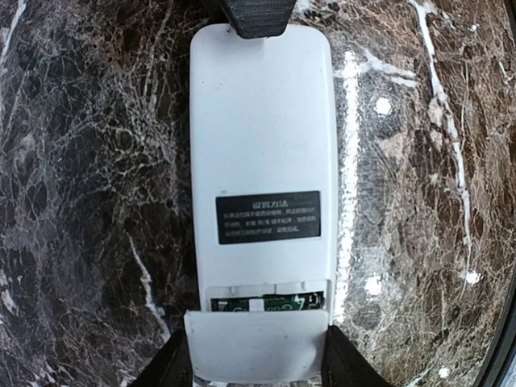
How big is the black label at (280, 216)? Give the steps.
True span ≈ 3.6 cm
Endpoints: (218, 221), (320, 214)
Apparent span = sqrt((320 - 218)^2 + (221 - 214)^2) = 102 px
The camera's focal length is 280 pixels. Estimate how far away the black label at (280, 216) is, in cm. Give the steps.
Distance = focal length * true span / apparent span = 280 * 3.6 / 102 = 9.9 cm
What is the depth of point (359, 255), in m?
0.119
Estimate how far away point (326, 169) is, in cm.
9.5
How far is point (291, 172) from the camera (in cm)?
9.5
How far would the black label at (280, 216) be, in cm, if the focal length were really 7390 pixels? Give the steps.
Distance = focal length * true span / apparent span = 7390 * 3.6 / 102 = 260.8 cm
